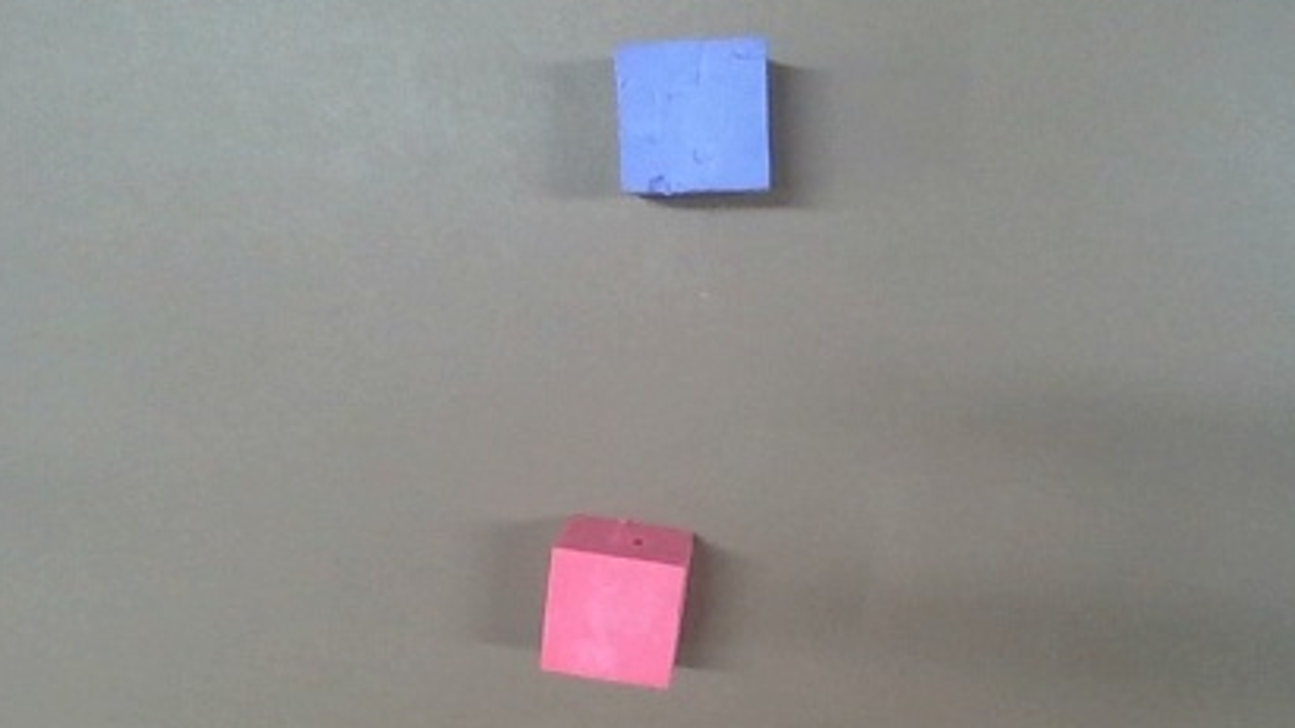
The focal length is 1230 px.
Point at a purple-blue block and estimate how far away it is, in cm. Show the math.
Position in the image: (688, 96)
Edges: (691, 43), (696, 194)
Size in pixels = √((696 - 691)² + (194 - 43)²) = 151 px
Real size ≈ 5.9 cm
Depth = focal length · real size / size in pixels = 1230 · 5.9 / 151 = 48.1 cm
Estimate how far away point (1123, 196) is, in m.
0.552
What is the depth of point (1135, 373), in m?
0.571
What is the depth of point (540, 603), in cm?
61.1
